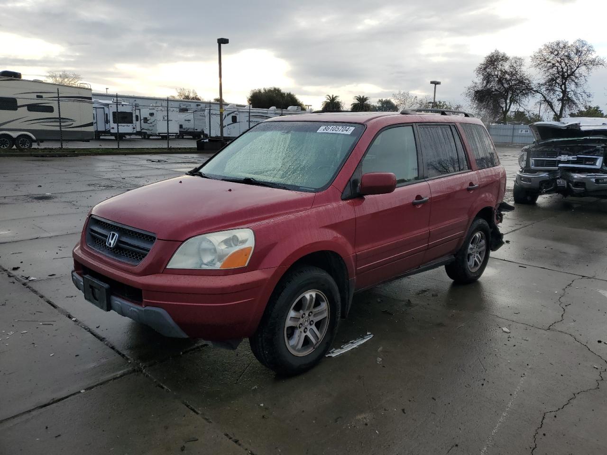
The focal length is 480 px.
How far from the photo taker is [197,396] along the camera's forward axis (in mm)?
3109

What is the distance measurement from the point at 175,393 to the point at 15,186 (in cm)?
1050

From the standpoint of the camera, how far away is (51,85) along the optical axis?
25.3 metres

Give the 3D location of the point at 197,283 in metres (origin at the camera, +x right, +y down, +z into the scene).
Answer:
(-0.63, 0.33, 2.83)

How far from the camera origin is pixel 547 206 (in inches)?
443

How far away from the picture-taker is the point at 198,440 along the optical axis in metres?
2.69

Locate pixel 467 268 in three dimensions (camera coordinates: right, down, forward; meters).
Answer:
(1.82, 0.45, 5.31)

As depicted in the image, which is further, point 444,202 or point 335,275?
point 444,202

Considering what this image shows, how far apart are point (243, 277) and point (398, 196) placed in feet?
5.61

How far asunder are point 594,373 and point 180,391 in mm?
3011

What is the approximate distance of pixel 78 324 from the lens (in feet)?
13.3

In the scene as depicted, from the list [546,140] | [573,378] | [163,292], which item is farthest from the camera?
[546,140]

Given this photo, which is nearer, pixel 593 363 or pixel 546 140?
pixel 593 363

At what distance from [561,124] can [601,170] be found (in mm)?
1307

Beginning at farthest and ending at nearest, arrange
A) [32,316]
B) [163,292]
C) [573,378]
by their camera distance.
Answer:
[32,316] > [573,378] > [163,292]

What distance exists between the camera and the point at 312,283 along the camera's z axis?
3.27 meters

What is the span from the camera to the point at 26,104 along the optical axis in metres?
23.6

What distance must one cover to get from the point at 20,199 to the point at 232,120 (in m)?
28.8

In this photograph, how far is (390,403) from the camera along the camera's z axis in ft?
10.2

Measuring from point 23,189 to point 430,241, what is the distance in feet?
32.8

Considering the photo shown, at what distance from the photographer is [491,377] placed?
3467mm

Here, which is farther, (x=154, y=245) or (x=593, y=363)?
(x=593, y=363)

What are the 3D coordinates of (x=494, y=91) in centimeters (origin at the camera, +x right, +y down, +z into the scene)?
(1859, -1328, 4669)
